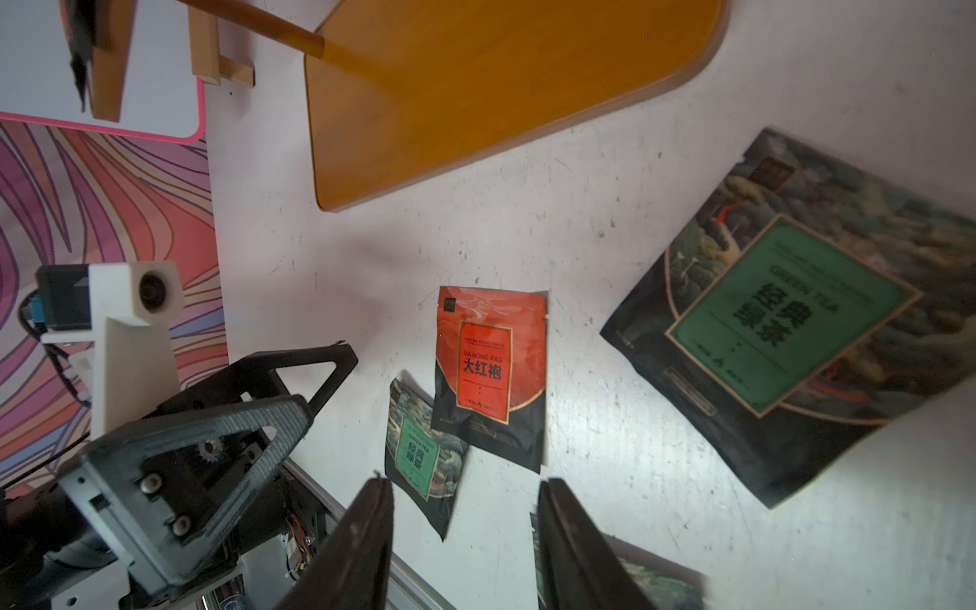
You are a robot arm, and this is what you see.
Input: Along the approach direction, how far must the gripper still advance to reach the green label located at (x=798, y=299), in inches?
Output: 1.4 inches
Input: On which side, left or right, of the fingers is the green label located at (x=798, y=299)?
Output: right
